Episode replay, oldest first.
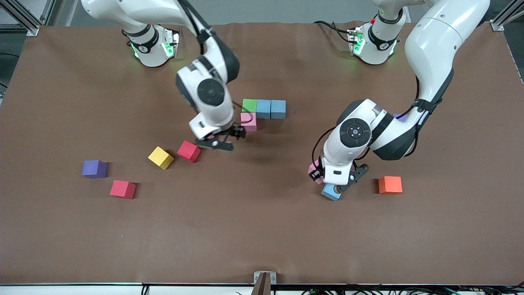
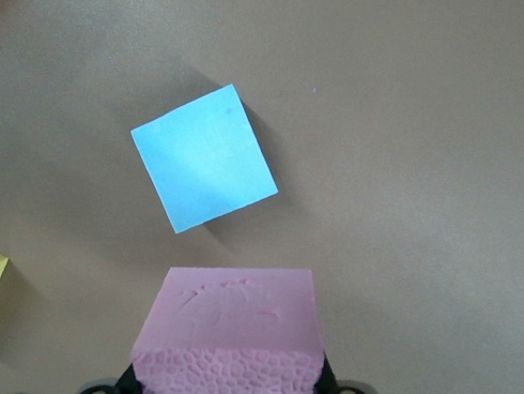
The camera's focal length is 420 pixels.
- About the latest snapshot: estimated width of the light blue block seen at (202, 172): 2.3 inches
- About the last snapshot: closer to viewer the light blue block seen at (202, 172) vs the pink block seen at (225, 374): the pink block
